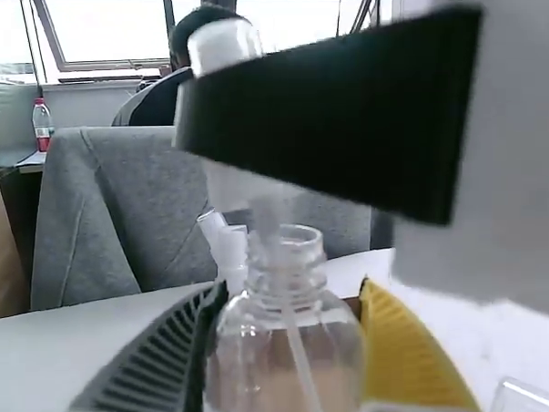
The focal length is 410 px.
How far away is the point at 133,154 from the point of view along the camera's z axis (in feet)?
1.623

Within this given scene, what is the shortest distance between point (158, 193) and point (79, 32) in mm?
2292

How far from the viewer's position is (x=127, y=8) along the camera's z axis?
2351 millimetres

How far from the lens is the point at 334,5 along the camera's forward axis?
2244mm

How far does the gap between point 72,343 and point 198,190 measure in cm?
21.6

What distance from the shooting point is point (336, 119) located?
64 millimetres

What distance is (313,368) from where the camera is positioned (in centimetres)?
9.7

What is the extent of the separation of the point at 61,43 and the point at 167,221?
2.318 meters

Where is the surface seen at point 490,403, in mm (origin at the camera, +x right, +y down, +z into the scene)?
(150, 137, 286)

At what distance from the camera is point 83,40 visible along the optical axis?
2366 millimetres

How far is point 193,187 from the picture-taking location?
516 mm

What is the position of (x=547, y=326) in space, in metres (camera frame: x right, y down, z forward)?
(0.233, 0.103, 0.351)

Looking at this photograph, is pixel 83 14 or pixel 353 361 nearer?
pixel 353 361

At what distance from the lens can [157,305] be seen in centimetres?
46.8

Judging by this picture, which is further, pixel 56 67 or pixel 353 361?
pixel 56 67

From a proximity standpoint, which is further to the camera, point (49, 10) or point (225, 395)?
point (49, 10)

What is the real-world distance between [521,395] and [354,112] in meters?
0.310
